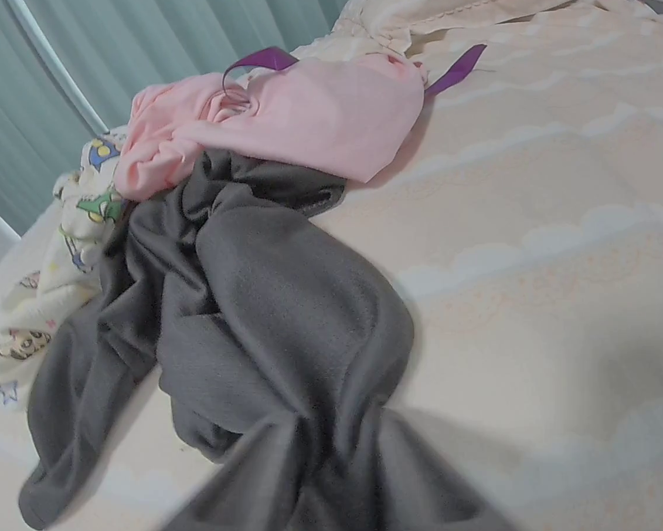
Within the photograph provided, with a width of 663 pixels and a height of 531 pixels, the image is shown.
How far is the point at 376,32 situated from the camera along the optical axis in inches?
13.82

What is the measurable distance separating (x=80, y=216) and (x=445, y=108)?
0.278 meters

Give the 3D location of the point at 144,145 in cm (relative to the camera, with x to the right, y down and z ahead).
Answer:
(-12.9, -8.2, 18.0)

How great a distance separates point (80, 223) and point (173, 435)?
15.8 centimetres

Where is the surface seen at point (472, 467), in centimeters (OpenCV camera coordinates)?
(4.0, 5.8, 7.3)

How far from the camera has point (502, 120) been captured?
0.173m

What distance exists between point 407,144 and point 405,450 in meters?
0.181

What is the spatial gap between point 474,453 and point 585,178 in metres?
0.134

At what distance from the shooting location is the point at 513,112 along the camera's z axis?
6.87 inches

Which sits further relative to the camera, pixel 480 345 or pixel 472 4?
pixel 472 4

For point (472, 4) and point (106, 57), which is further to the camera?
point (106, 57)

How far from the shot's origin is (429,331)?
107 millimetres

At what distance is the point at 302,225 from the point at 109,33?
66.42 inches

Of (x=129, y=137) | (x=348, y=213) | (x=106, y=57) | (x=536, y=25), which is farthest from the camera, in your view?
(x=106, y=57)

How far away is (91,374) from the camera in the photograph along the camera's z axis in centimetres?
12.6

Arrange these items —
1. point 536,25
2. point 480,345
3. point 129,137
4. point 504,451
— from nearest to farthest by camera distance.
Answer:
point 504,451
point 480,345
point 129,137
point 536,25

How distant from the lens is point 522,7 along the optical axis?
0.302m

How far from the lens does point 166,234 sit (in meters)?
0.169

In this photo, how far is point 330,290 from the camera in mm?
110

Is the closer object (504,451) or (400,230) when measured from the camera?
(504,451)

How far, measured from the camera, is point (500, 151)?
154 millimetres

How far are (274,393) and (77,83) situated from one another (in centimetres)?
192.0

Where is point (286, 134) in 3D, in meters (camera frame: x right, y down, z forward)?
(-0.028, -0.082, 0.179)
